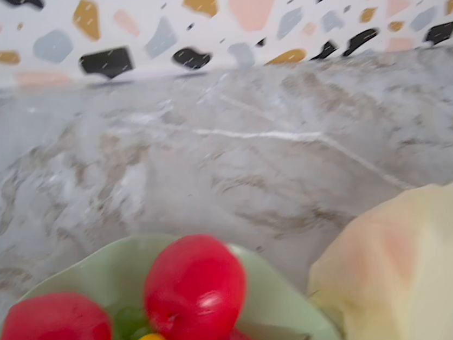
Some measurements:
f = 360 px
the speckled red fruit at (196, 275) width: 2.3 inches.
